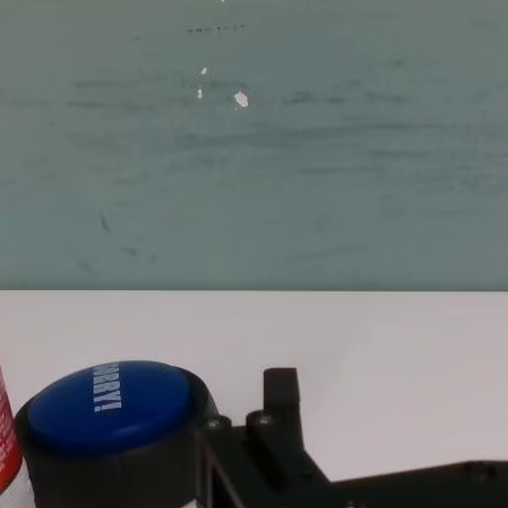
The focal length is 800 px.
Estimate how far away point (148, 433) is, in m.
0.290
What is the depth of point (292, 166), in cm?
48.8
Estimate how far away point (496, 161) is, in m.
0.454
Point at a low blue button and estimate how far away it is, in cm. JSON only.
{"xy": [111, 408], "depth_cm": 30.1}
